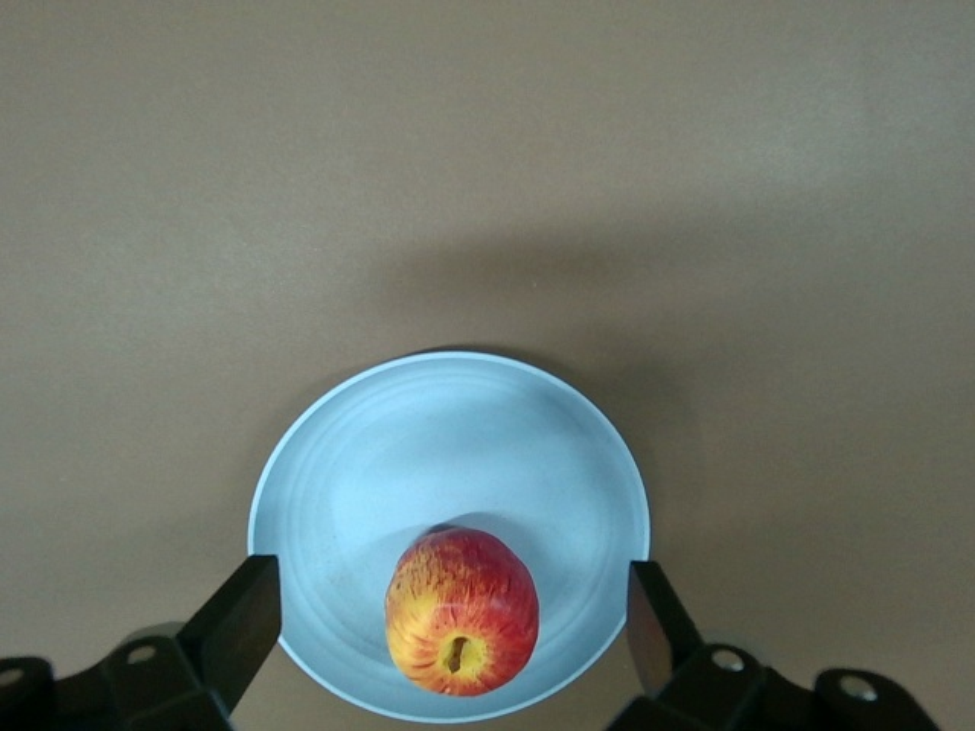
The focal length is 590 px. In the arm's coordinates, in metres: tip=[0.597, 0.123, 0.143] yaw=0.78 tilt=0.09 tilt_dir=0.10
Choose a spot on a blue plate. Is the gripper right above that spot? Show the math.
Blue plate: pixel (476, 440)
Spot straight below the gripper: (452, 453)
Gap right in the image ≈ 0.012 m
Gap up in the image ≈ 0.006 m
Image right, in the arm's axes = (cos(yaw), sin(yaw)) = (cos(0.78), sin(0.78)) = (0.711, 0.703)
Image up, in the arm's axes = (-sin(yaw), cos(yaw)) = (-0.703, 0.711)
Move = gap right × image right + gap up × image up = 0.012 × (0.711, 0.703) + 0.006 × (-0.703, 0.711) = (0.004, 0.013) m
Goal = tip + move = (0.597, 0.123) + (0.004, 0.013) = (0.601, 0.136) m
Distance to move = √(0.004² + 0.013²) = 0.014 m
Lined up (within 0.02 m)? 0.014 < 0.02, so yes
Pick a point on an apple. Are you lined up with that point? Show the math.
Apple: pixel (462, 600)
Spot straight below the gripper: (452, 453)
Gap right in the image ≈ 0.002 m
Gap up in the image ≈ -0.050 m
Image right, in the arm's axes = (cos(yaw), sin(yaw)) = (cos(0.78), sin(0.78)) = (0.711, 0.703)
Image up, in the arm's axes = (-sin(yaw), cos(yaw)) = (-0.703, 0.711)
Move = gap right × image right + gap up × image up = 0.002 × (0.711, 0.703) + (-0.050) × (-0.703, 0.711) = (0.037, -0.034) m
Goal = tip + move = (0.597, 0.123) + (0.037, -0.034) = (0.634, 0.089) m
Distance to move = √(0.037² + (-0.034)²) = 0.050 m
Lined up (within 0.02 m)? 0.050 ≥ 0.02, so no
